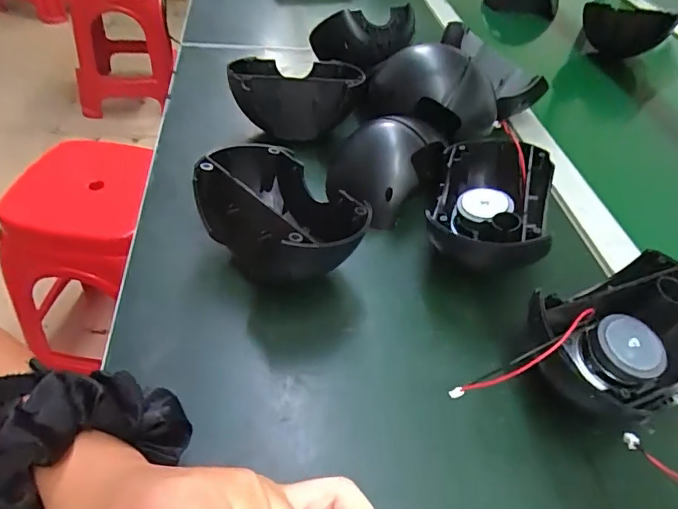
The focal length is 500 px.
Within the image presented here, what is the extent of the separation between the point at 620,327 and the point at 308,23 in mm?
564

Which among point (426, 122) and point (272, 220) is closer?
point (272, 220)

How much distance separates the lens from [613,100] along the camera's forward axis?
88.8 centimetres

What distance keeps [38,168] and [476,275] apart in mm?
823

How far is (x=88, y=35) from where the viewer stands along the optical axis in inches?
59.67

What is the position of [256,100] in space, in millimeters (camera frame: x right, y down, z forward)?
(-78, -145, 473)

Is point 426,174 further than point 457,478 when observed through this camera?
Yes

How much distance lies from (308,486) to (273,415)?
11.3 centimetres

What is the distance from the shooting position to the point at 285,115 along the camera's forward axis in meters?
0.479

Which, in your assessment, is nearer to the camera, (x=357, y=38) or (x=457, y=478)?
(x=457, y=478)

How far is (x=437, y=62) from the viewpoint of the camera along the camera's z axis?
478 mm

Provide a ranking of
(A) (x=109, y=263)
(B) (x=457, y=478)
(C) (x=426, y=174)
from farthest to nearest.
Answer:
(A) (x=109, y=263)
(C) (x=426, y=174)
(B) (x=457, y=478)

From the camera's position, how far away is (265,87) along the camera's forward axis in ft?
1.548

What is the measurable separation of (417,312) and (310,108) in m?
0.229

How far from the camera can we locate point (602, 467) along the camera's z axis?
0.309 meters

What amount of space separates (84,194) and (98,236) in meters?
0.123

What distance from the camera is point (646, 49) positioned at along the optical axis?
781 millimetres

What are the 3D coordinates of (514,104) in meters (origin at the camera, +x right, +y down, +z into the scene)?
(0.196, -0.168, 0.557)

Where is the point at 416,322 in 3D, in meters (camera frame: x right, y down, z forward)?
(0.058, 0.051, 0.373)

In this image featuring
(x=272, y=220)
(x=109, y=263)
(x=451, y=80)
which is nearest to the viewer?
(x=272, y=220)

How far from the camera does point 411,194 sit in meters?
0.445

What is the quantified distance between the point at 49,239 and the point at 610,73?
94.1cm

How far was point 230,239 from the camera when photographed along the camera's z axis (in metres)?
0.373
